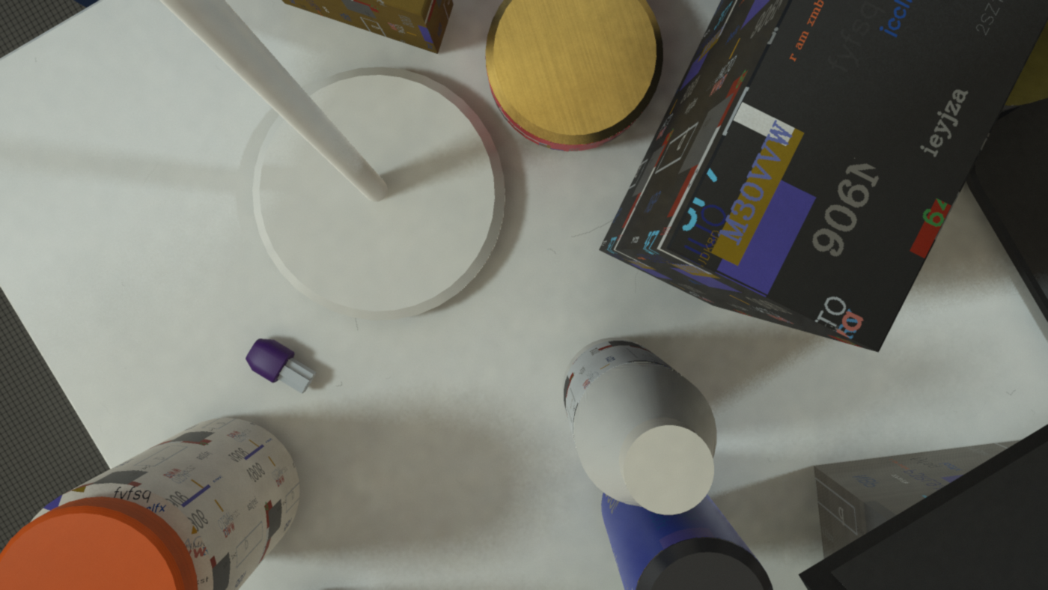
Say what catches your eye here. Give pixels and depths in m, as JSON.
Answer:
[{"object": "bottle", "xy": [639, 427], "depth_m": 0.285}]

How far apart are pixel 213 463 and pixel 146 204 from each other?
152 mm

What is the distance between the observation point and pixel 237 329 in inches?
17.19

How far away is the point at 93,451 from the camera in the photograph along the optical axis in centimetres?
136.8

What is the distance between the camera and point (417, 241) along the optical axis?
0.42 meters

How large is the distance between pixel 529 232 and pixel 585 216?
30 mm

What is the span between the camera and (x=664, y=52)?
1.411 feet

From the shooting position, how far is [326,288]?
41.8 cm

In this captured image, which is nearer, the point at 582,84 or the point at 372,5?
the point at 372,5

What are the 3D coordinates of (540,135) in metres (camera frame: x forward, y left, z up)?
(0.400, -0.008, 0.076)

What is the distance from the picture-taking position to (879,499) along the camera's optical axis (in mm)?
377

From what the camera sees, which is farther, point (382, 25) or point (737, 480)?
point (737, 480)

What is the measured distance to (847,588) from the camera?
0.894ft

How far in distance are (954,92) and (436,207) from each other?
9.72 inches

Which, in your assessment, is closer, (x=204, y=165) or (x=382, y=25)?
(x=382, y=25)

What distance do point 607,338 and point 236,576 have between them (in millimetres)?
209

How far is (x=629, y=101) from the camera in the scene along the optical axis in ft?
1.30

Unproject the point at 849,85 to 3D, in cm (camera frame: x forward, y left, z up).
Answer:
(22.9, -8.9, 5.7)
